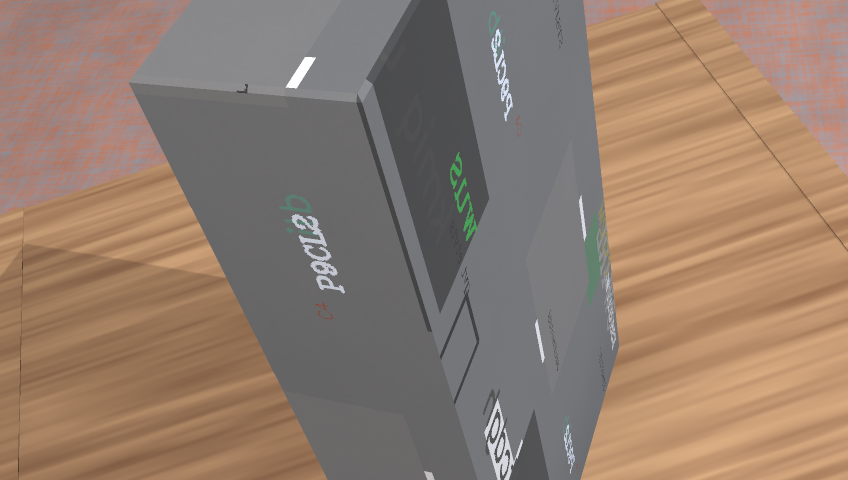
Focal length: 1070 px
### quick q: point (x=804, y=117) under 50 cm from the cam?
nope

### Estimate how far from the lens point (x=49, y=433) is.
33.7 cm

### Which one's nearer, point (x=658, y=228) or point (x=432, y=230)?
point (x=432, y=230)

### Is point (x=144, y=164) nearer to the camera than point (x=162, y=353), or the other way round?
point (x=162, y=353)

### Quick check: how far is point (x=212, y=270) from point (x=162, y=353)?
3.6 cm

### What is the depth value of point (x=212, y=270)?
37.2 cm

